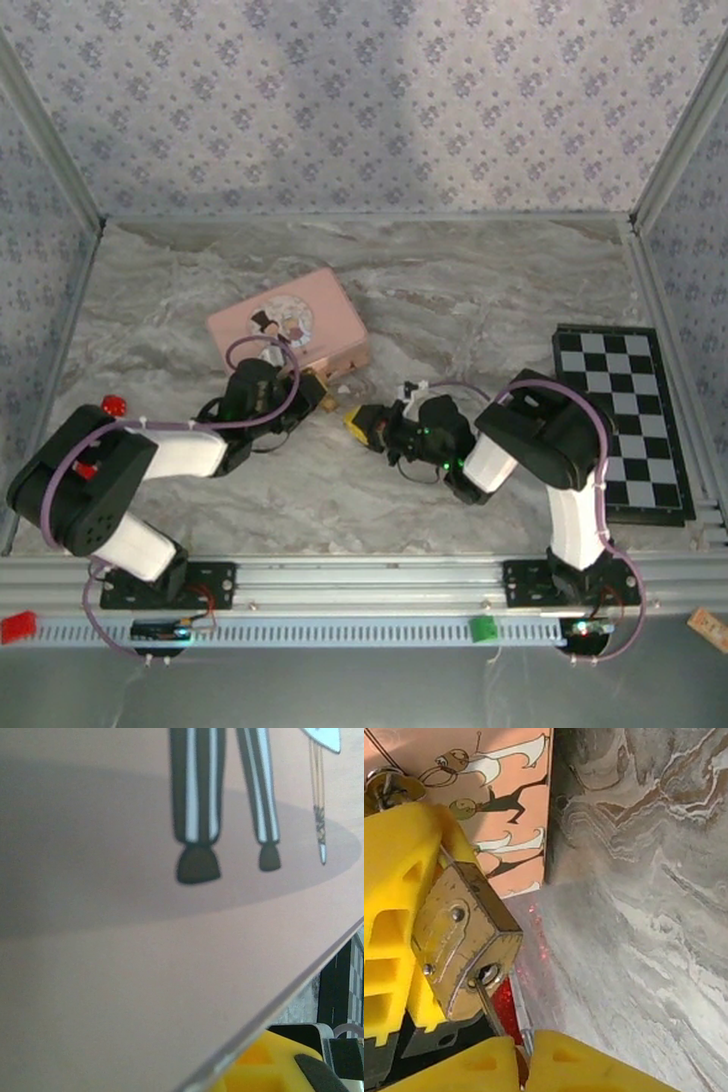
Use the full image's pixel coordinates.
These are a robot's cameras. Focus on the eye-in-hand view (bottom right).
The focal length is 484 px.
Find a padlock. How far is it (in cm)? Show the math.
Pixel: (471, 934)
Endpoints: (428, 894), (495, 989)
Apparent size = sqrt((495 - 428)^2 + (989 - 894)^2) = 116 px
True size ≈ 2.9 cm
Depth = focal length * true size / apparent size = 484 * 2.9 / 116 = 12.1 cm
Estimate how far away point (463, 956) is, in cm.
11.3
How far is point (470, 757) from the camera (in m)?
0.149
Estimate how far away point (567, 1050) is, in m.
0.082
